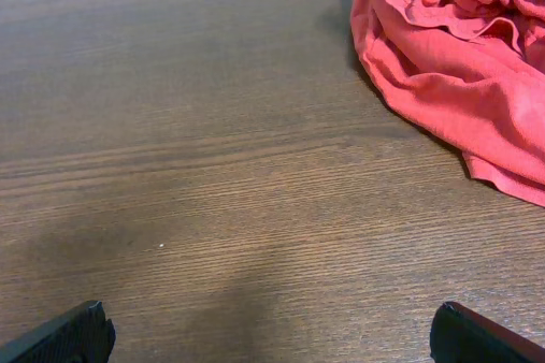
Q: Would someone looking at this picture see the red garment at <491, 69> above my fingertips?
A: Yes.
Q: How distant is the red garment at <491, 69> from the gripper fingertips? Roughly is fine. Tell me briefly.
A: The Euclidean distance from the gripper fingertips to the red garment at <491, 69> is 222 mm.
